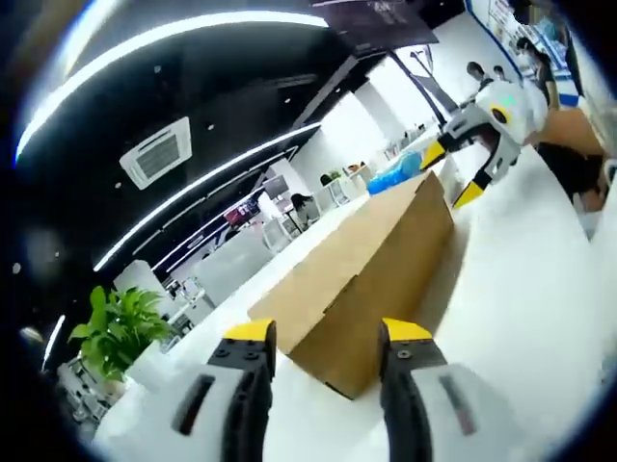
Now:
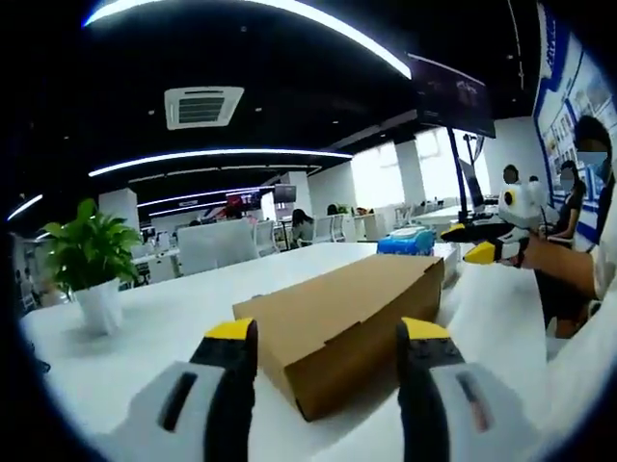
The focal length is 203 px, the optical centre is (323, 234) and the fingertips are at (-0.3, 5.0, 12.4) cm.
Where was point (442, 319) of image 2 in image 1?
[460, 238]
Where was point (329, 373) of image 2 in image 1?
[348, 341]
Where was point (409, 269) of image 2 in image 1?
[402, 197]
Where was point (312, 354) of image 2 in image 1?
[317, 326]
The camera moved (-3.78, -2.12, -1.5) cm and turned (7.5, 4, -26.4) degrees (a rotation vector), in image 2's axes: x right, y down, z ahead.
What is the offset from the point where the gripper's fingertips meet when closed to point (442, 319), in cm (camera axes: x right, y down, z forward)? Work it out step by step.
In image 1: (460, 238)
Lens distortion: too large to triangulate
Depth by eye ≈ 27.3 cm
Right of the camera ≈ 19.9 cm
Down from the camera ≈ 14.1 cm
From the fingertips = (right, down, depth) − fingertips = (19.9, 14.1, 27.3) − (-0.3, 5.0, 12.4) = (20.2, 9.1, 14.9) cm
Between the fingers? no
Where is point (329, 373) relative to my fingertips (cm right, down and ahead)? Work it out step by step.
In image 1: (348, 341)
Lens distortion: large, but it mostly cancels out here
With the camera's turn undone = (348, 341) rotated by (-7.5, -4, 26.4) degrees = (275, 374)
Disparity in x = 275 − 329 = -54 px
Pixels from centre = 275 − 323 = -48 px
Depth = (focal length × move right − pixels from centre × move ahead) ÷ disparity = (203 × (-3.78) − (-48) × (-1.5)) ÷ (-54) = (-767.34 − 72) ÷ (-54) = -839.34 ÷ (-54) = 15.5 cm
Right of the camera ≈ 0.6 cm
Down from the camera ≈ 12.9 cm
From the fingertips = (right, down, depth) − fingertips = (0.6, 12.9, 15.5) − (-0.3, 5.0, 12.4) = (0.9, 7.9, 3.1) cm
Between the fingers? no
